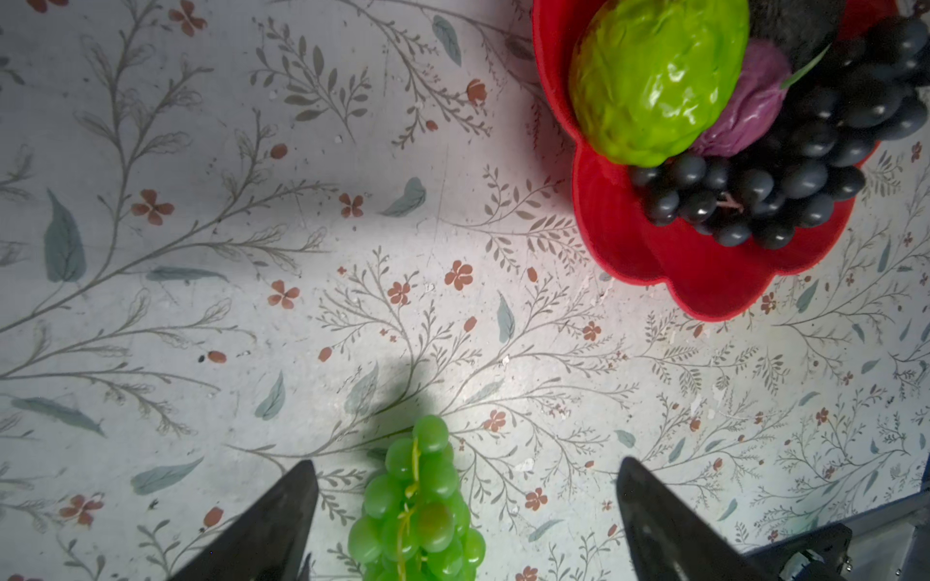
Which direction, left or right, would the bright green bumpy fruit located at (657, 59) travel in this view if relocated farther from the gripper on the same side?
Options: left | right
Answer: right
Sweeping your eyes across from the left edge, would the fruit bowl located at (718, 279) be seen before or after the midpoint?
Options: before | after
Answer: after
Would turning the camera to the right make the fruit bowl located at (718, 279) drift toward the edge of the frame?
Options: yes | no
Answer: no
